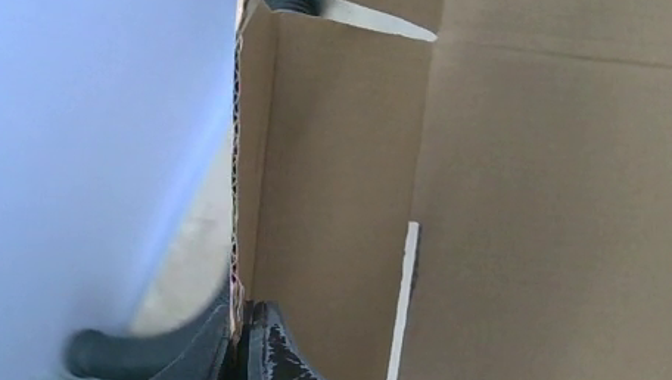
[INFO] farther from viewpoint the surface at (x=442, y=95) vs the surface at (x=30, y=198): The surface at (x=30, y=198)
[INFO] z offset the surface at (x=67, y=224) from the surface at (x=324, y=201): 39.3 centimeters
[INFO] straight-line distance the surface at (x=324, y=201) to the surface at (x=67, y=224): 47.3 centimeters
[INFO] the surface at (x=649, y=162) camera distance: 23.5 centimeters
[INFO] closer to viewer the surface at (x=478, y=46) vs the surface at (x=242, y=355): The surface at (x=242, y=355)
